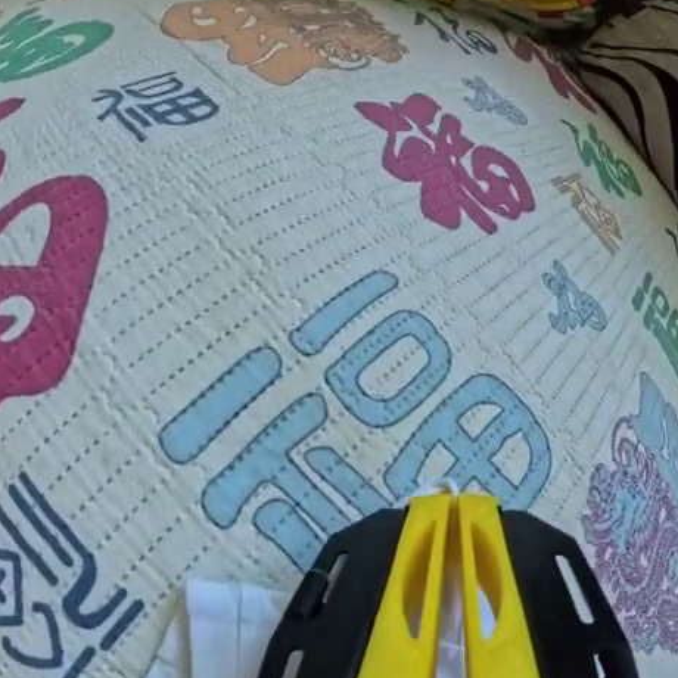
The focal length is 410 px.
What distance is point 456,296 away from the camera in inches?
8.71

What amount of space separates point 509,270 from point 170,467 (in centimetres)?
21.2

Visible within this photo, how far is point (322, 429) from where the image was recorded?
0.167m

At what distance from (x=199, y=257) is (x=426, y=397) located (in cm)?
11.9

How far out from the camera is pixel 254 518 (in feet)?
0.473

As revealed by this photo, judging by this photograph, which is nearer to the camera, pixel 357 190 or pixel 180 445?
pixel 180 445

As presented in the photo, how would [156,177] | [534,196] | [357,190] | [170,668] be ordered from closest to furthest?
[170,668] → [156,177] → [357,190] → [534,196]

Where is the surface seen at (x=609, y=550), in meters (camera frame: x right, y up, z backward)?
(0.151, -0.112, -0.177)

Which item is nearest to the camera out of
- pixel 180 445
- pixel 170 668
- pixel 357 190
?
pixel 170 668

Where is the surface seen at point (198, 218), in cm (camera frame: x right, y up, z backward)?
(-6.5, 5.7, -19.4)

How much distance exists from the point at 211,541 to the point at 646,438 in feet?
0.901

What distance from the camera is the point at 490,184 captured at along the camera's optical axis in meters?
0.277

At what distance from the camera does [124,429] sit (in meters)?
0.146

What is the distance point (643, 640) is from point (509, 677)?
217mm

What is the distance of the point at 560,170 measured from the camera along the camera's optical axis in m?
0.335

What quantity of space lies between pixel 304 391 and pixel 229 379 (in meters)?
0.031

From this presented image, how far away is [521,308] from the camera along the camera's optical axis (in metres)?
0.235

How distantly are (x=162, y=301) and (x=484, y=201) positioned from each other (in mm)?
203

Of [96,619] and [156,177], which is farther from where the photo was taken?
[156,177]

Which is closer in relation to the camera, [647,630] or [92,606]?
[92,606]

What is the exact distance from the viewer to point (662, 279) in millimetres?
337

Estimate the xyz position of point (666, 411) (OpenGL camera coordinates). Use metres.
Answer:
(0.248, -0.039, -0.250)

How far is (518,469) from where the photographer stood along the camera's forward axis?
184 millimetres
